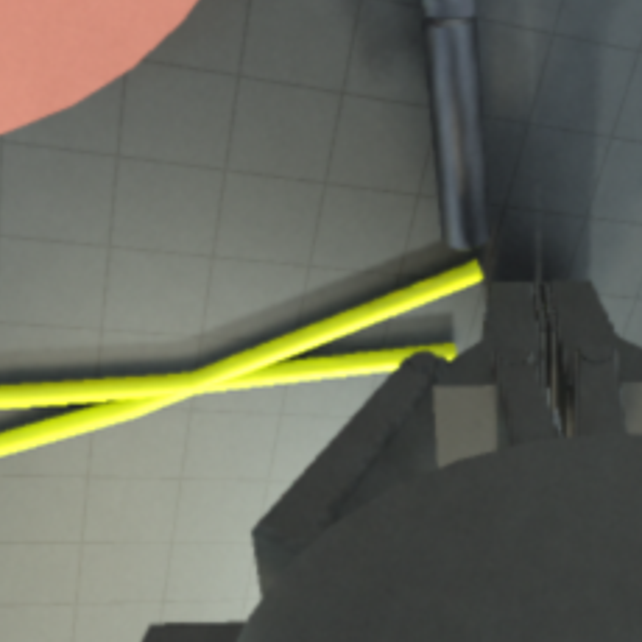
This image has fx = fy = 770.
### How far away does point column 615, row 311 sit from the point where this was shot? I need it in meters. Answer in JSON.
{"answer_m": 0.161}

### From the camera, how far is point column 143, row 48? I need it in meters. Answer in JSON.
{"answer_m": 0.103}

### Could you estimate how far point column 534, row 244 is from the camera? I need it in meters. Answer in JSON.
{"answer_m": 0.151}

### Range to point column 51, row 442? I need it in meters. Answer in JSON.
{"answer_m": 0.171}

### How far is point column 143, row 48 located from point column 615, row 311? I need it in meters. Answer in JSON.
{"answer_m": 0.110}

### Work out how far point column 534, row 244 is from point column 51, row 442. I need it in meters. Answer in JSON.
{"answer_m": 0.102}

